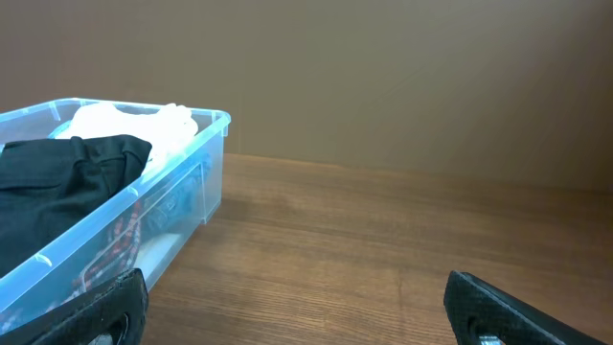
Prompt: Sideways distance, fingertips to the white cloth at pixel (x=167, y=128)? Measure in centimetres. Just the number. Positive means right.
Response: -17.9

Prompt: Which way should I jog the tool to line it up with the black cloth at pixel (x=62, y=175), left or right?
Response: left

Prompt: In this picture, the container at pixel (x=169, y=201) is left of the gripper or right?
Response: left

Prompt: With 30 cm more along my pointing direction, would I still be short of the black cloth at pixel (x=62, y=175)? Yes or no?
Response: no

